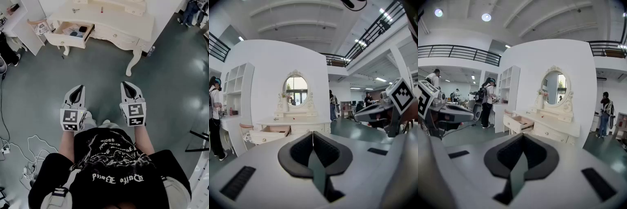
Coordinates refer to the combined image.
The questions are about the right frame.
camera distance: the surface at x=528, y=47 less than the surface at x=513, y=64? Yes
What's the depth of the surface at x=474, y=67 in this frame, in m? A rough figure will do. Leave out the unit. 2.5
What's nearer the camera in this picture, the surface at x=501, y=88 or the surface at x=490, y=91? surface at x=490, y=91
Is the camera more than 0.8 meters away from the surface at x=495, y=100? Yes
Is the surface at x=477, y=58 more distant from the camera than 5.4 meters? No
